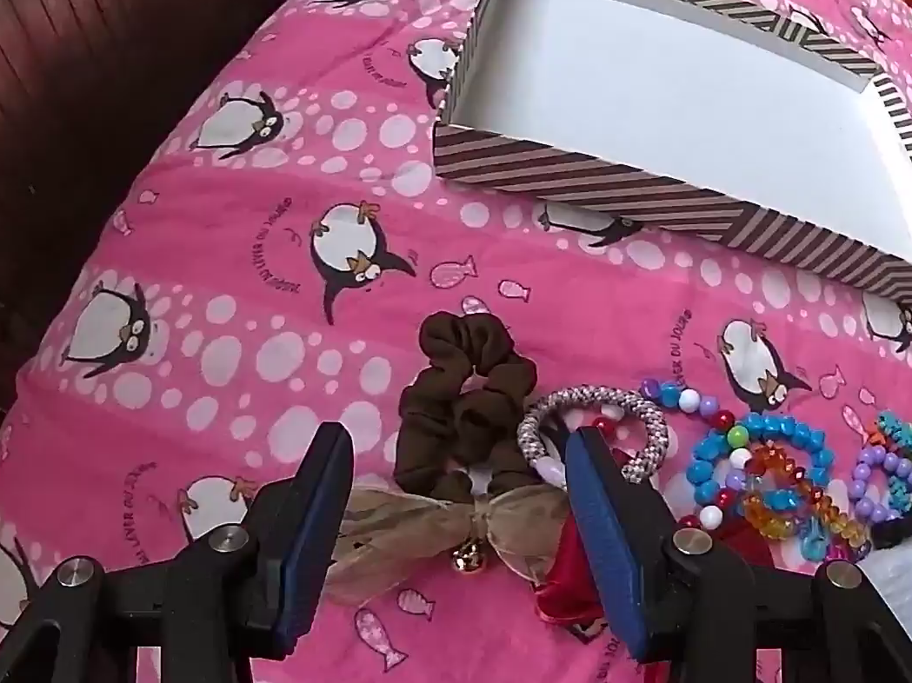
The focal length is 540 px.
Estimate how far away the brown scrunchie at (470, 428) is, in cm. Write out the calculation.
Physical span ≈ 4.4 cm
Edges: (400, 405), (523, 410)
Span in pixels = √((523 − 400)² + (410 − 405)²) = 123 px
Depth = focal length × physical span ÷ span in pixels = 540 × 4.4 ÷ 123 = 19.3 cm
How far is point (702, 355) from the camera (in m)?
0.220
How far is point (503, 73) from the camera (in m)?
0.294
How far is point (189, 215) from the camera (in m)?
0.241
